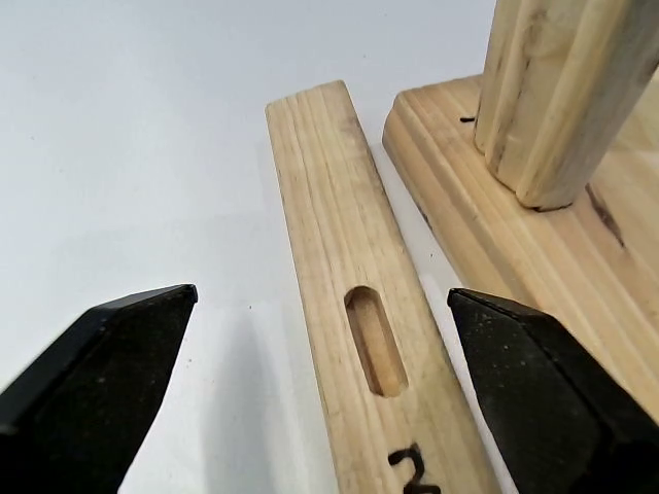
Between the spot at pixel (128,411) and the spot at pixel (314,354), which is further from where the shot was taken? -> The spot at pixel (314,354)
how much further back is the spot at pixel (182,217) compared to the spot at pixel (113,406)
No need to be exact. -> Approximately 3 inches
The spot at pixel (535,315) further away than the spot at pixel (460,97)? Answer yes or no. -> No
